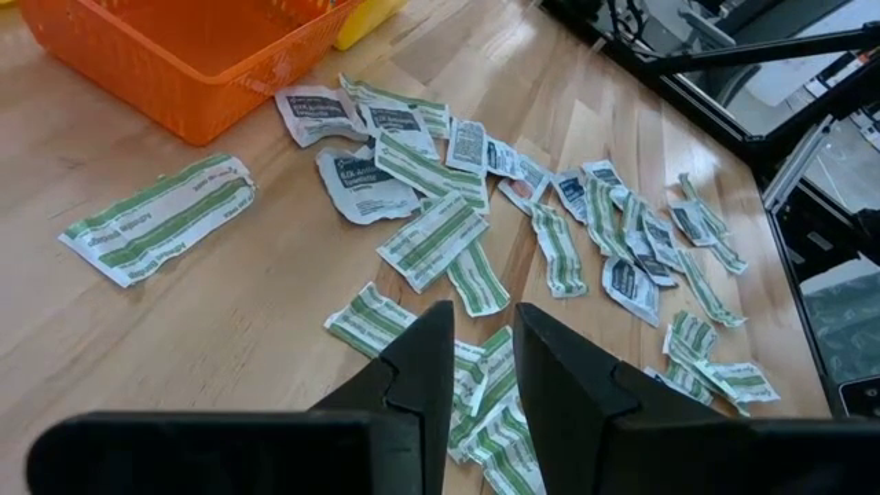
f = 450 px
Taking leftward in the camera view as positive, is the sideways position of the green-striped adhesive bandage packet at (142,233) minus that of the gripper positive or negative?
positive

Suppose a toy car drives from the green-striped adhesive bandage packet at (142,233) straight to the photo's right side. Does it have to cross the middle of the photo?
yes

